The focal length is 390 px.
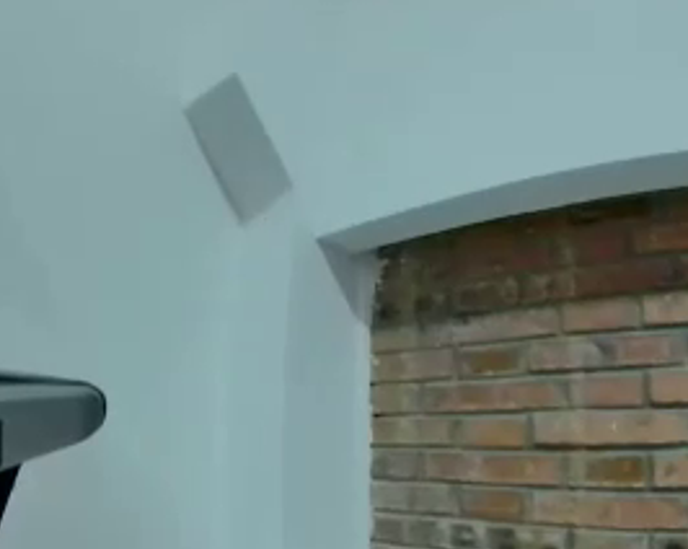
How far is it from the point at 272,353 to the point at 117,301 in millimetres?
249

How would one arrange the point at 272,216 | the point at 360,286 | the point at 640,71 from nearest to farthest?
1. the point at 640,71
2. the point at 272,216
3. the point at 360,286

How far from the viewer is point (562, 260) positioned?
59.2 centimetres

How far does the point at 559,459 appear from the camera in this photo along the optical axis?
47.9 cm

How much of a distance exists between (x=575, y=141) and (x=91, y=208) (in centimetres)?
69.1

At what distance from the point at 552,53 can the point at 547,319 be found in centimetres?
42.8

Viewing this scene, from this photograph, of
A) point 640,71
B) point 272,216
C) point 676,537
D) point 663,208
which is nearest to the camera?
point 676,537

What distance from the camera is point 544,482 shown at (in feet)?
1.571

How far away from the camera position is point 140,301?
1.941ft

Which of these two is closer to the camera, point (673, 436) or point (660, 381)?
point (673, 436)

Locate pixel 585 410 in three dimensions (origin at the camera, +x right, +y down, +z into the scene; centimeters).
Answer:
(36.0, 18.8, 48.7)

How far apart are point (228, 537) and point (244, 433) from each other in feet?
0.593

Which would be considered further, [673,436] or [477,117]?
[477,117]

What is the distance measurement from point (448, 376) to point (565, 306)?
228 millimetres

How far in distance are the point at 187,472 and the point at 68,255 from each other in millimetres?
374

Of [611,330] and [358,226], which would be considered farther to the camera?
[358,226]

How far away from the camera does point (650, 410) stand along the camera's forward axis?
43.0 centimetres

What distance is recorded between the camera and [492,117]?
0.580m

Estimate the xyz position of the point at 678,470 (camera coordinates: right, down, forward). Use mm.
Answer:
(462, 245, 374)

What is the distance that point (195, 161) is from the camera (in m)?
0.736

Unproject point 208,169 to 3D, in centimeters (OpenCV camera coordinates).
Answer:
(-25.7, -20.4, 75.6)

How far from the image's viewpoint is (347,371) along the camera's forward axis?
70.4 centimetres

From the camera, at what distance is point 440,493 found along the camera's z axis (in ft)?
1.859
